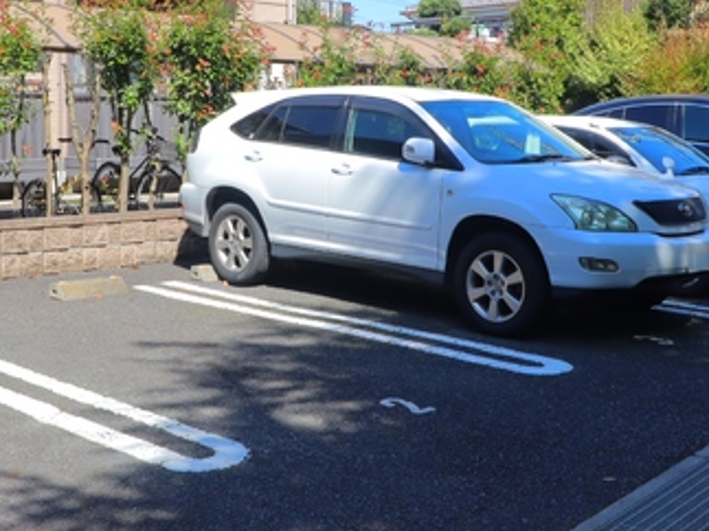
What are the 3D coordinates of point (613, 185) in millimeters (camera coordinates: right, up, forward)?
(1781, 555, 7878)

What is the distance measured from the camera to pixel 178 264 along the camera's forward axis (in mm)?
11069

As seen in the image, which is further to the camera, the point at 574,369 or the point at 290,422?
the point at 574,369

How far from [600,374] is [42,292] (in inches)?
186

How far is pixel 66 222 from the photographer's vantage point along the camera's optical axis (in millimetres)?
10320

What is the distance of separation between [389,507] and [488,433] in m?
1.16

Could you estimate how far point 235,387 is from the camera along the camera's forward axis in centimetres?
654

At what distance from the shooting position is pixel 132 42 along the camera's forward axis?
10626 millimetres

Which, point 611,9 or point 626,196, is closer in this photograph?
point 626,196

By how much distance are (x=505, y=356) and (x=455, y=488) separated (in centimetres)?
246

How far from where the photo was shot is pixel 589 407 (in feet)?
20.7

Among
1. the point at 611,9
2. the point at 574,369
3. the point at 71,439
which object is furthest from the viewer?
the point at 611,9

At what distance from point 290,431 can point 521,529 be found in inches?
60.2

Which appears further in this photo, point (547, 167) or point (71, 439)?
point (547, 167)

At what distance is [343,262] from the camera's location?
8.95 m

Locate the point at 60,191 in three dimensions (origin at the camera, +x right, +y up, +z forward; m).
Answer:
(-3.15, 0.79, 12.06)

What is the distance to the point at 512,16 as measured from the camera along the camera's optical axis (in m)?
27.5

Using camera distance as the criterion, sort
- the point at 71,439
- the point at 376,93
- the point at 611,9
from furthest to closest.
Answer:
1. the point at 611,9
2. the point at 376,93
3. the point at 71,439

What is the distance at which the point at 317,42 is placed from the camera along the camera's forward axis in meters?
16.8

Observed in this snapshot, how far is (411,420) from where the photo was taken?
19.5ft

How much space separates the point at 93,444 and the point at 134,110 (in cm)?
611

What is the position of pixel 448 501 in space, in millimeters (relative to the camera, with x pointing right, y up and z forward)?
(391, -981, 4836)

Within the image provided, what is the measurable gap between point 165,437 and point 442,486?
56.0 inches
